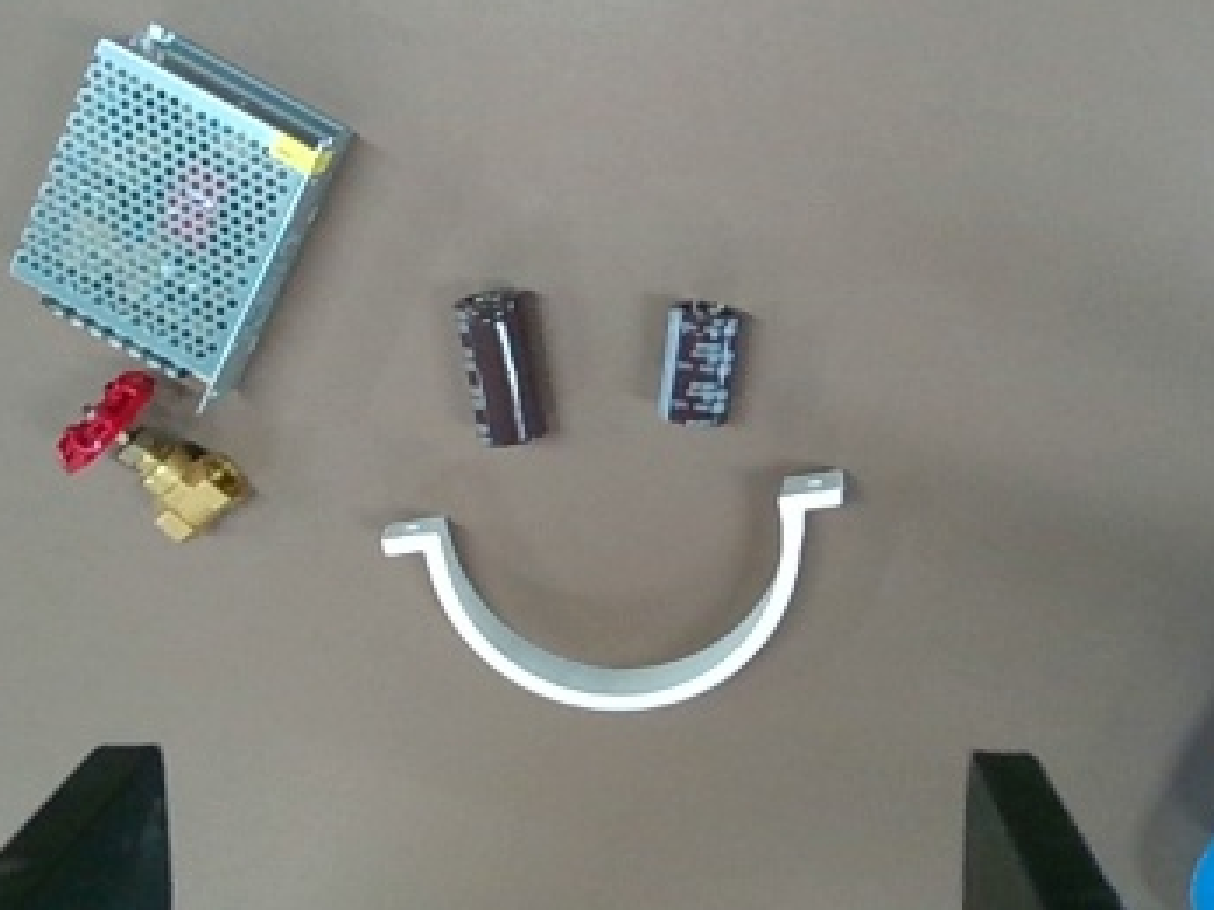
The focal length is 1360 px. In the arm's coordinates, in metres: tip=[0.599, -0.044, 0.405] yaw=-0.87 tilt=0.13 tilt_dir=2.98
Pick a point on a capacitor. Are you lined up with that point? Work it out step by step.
Capacitor: at (495, 323)
Going straight down, the gripper lands at: (725, 289)
Gap right in the picture ≈ -0.094 m
Gap up in the picture ≈ -0.011 m
Picture right, in the arm's axes = (cos(yaw), sin(yaw)) = (cos(-0.87), sin(-0.87)) = (0.645, -0.764)
Picture up, in the arm's axes = (-sin(yaw), cos(yaw)) = (0.764, 0.645)
Move = gap right × picture right + gap up × picture up = -0.094 × (0.645, -0.764) + (-0.011) × (0.764, 0.645) = (-0.069, 0.065) m
Target = tip + move = (0.599, -0.044) + (-0.069, 0.065) = (0.530, 0.021) m
Length of the move = √((-0.069)² + 0.065²) = 0.095 m
Lined up (within 0.02 m)? 0.095 ≥ 0.02, so no
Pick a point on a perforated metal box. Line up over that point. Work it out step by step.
Perforated metal box: at (187, 183)
Going straight down, the gripper lands at: (725, 289)
Gap right in the picture ≈ -0.216 m
Gap up in the picture ≈ 0.050 m
Picture right, in the arm's axes = (cos(yaw), sin(yaw)) = (cos(-0.87), sin(-0.87)) = (0.645, -0.764)
Picture up, in the arm's axes = (-sin(yaw), cos(yaw)) = (0.764, 0.645)
Move = gap right × picture right + gap up × picture up = -0.216 × (0.645, -0.764) + 0.050 × (0.764, 0.645) = (-0.101, 0.197) m
Target = tip + move = (0.599, -0.044) + (-0.101, 0.197) = (0.498, 0.153) m
Length of the move = √((-0.101)² + 0.197²) = 0.221 m
Lined up to begin with (within 0.02 m)? 0.221 ≥ 0.02, so no
